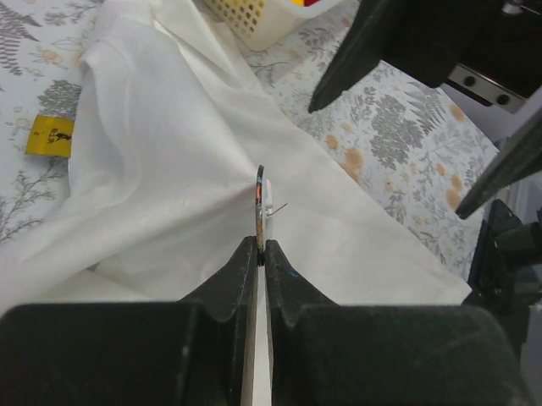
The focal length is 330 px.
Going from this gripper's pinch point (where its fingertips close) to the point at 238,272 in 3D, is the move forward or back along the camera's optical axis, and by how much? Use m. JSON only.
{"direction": "back", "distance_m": 0.049}

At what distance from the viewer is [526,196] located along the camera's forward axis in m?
0.646

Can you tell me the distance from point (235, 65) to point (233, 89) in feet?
0.112

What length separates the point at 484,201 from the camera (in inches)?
5.44

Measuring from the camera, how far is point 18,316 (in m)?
0.033

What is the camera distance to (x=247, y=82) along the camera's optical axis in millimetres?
402

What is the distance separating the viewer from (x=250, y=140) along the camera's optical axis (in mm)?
381

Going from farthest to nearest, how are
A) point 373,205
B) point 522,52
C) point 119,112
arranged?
1. point 373,205
2. point 119,112
3. point 522,52

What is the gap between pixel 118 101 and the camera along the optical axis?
22.9 cm

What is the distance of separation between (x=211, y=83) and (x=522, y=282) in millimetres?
558

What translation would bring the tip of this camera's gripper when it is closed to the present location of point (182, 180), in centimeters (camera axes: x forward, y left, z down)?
(5.1, 4.8, -3.3)

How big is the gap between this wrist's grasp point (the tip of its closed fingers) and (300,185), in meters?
0.250

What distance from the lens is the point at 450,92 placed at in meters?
0.659

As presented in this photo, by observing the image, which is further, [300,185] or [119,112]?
[300,185]

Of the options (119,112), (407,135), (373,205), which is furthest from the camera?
(407,135)

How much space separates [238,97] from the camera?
39.1 cm

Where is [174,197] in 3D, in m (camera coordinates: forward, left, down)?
(0.198, 0.053, -0.005)

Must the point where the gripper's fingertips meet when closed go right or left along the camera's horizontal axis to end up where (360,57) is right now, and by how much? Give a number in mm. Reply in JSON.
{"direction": "right", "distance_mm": 49}

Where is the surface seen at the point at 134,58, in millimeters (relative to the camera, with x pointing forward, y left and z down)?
(231, 91, -104)

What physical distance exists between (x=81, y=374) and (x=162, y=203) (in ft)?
0.576

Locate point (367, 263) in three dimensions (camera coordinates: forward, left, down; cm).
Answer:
(39.6, -12.3, 6.9)

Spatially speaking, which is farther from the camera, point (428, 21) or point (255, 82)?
point (255, 82)

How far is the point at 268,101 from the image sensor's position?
407mm

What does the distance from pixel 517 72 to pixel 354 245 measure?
253 millimetres

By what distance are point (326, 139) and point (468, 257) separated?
0.927 ft

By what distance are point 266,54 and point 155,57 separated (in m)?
0.263

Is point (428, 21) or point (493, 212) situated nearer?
point (428, 21)
